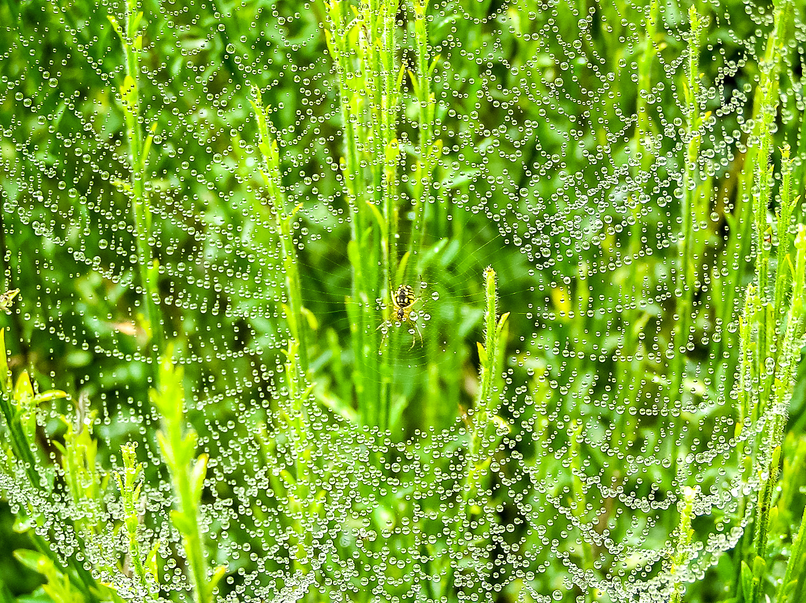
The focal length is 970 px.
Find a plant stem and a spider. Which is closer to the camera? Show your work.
Plant stem: pixel (281, 226), depth ≈ 24.8 cm
Spider: pixel (402, 313), depth ≈ 28.7 cm
Depths: 24.8 < 28.7
Closer to the camera: plant stem
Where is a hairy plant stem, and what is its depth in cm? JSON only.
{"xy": [687, 232], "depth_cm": 26.1}
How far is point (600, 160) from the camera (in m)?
0.303
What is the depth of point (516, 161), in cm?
30.2
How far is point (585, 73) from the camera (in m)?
0.297
